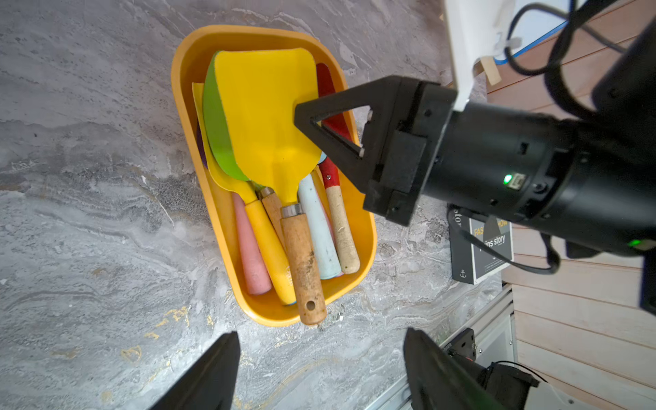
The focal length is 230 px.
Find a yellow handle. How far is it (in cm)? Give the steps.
Pixel: (270, 244)
Edges: (253, 201), (291, 303)
Apparent span = √((291 − 253)² + (303 − 201)²) = 109 px
Physical span ≈ 9.9 cm
Depth = focal length × physical span / apparent span = 230 × 9.9 / 109 = 20.9 cm
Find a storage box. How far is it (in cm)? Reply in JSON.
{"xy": [264, 314], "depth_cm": 20.1}
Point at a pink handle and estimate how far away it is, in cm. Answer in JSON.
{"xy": [250, 255], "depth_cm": 22.1}
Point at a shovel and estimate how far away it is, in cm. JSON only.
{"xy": [284, 170], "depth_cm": 16.2}
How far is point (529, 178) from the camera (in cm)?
10.6
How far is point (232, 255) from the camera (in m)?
0.227
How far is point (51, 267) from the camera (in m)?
0.177
